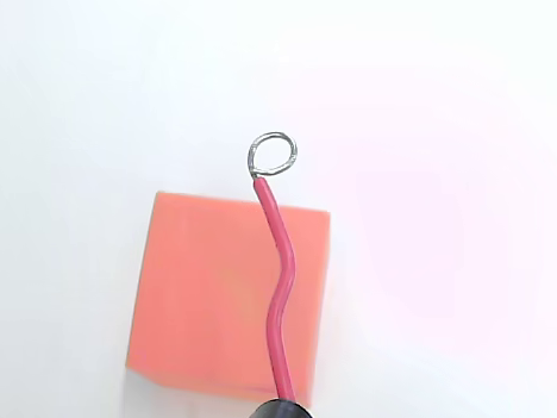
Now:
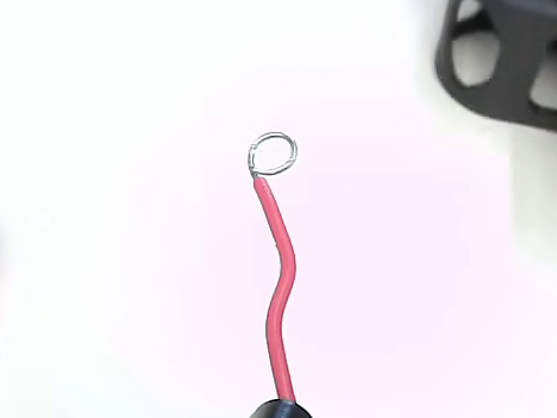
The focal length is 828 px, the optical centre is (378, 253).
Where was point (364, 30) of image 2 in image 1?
out of view
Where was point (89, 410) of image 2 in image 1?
[465, 387]
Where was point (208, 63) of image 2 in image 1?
out of view
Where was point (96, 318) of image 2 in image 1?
[458, 266]
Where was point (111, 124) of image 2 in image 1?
[424, 7]
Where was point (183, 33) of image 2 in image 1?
out of view
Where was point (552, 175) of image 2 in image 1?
out of view
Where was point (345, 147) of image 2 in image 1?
out of view
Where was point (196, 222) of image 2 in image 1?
out of view
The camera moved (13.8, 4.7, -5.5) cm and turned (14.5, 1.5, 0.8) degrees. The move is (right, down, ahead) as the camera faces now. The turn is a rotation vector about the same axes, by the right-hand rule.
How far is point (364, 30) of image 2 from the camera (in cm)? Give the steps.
Same point in image 1: out of view, so can't triangulate
Depth by eye ≈ 41.5 cm
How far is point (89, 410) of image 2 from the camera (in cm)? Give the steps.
Same point in image 1: (465, 387)
Lens distortion: too large to triangulate
Depth by eye ≈ 30.3 cm
